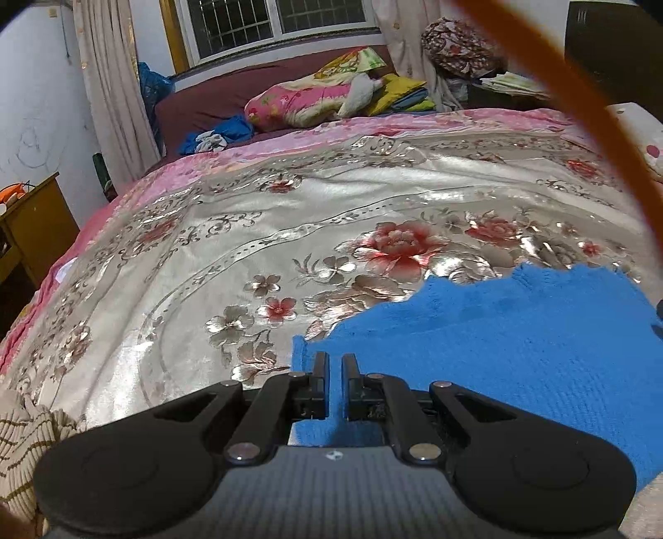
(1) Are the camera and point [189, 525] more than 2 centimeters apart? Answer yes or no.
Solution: yes
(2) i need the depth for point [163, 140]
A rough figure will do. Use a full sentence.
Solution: The camera depth at point [163, 140] is 174 centimeters.
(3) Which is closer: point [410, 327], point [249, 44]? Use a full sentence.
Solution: Of point [410, 327] and point [249, 44], nearest the camera position is point [410, 327].
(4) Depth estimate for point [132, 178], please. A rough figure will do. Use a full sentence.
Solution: Point [132, 178] sits 167 centimeters from the camera.
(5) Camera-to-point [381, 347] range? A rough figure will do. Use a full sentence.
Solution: The depth of point [381, 347] is 24 centimeters.
